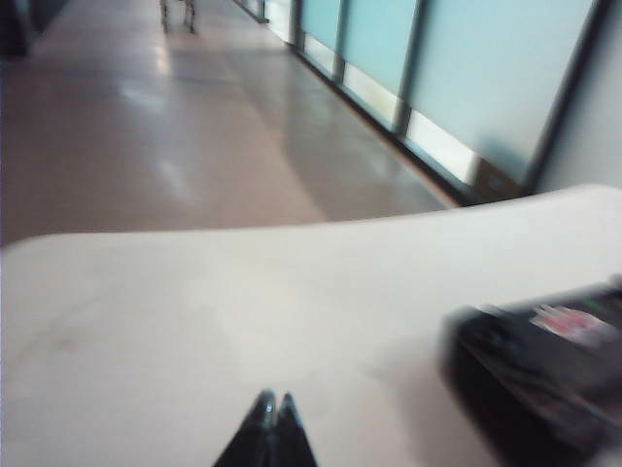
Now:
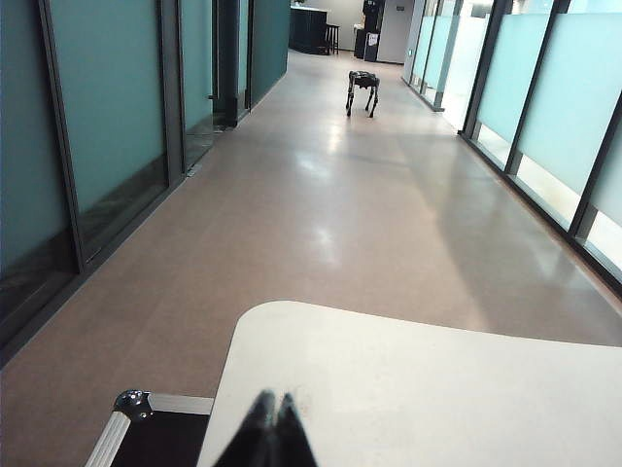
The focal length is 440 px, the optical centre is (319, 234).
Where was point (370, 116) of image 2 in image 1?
[191, 31]
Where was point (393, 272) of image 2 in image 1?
[240, 196]
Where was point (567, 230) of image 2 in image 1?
[391, 131]
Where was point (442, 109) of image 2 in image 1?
[267, 20]
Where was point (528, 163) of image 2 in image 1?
[352, 71]
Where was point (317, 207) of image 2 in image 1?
[148, 140]
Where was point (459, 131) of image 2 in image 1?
[286, 43]
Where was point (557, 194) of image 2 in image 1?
[380, 98]
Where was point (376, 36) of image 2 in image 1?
out of view
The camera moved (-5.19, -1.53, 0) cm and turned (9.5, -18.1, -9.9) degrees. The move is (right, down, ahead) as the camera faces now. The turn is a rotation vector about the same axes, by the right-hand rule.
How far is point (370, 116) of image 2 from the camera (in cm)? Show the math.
Same point in image 1: (191, 31)
Lens distortion: small
Without the rotation = (191, 31) rotated by (-9.5, 18.1, 9.9) degrees = (364, 113)
Parallax in x = 364 - 370 = -6 px, too small to triangulate
Depth by eye ≈ 504.8 cm
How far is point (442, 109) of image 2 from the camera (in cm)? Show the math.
Same point in image 1: (267, 20)
Lens distortion: small
Without the rotation = (267, 20) rotated by (-9.5, 18.1, 9.9) degrees = (436, 107)
Parallax in x = 436 - 442 = -6 px, too small to triangulate
Depth by eye ≈ 545.0 cm
